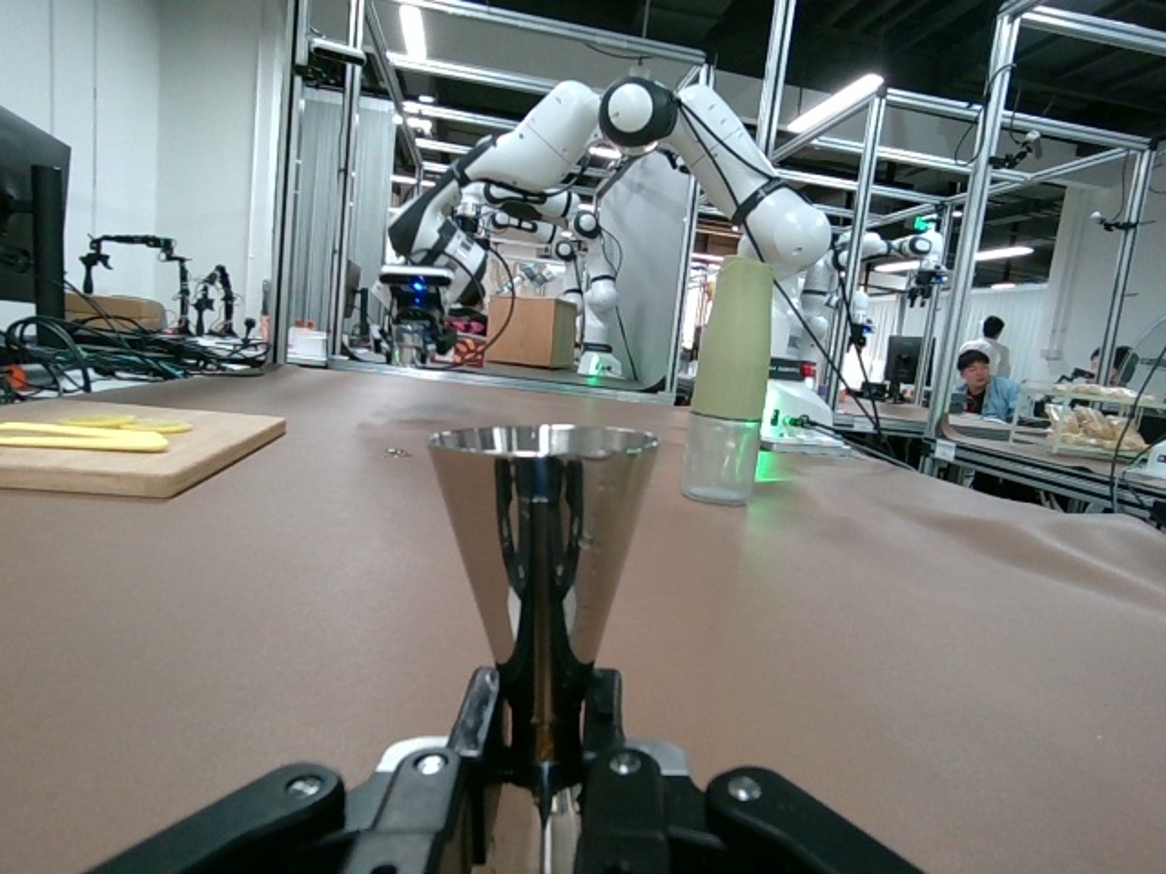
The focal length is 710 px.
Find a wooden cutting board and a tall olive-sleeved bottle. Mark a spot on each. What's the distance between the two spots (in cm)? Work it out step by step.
Wooden cutting board: pixel (221, 437), depth ≈ 64.0 cm
Tall olive-sleeved bottle: pixel (722, 445), depth ≈ 68.1 cm
Offset in the image plane ≈ 46.4 cm
Depth offset = 68.1 - 64.0 = 4.1 cm
Total distance = √(offset in the image plane² + depth offset²) = √(46.4² + 4.1²) = 46.6 cm
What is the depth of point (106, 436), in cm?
54.4
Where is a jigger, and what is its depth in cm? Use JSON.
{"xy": [540, 496], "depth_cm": 11.8}
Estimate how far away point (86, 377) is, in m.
0.980
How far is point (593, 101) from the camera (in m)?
1.051
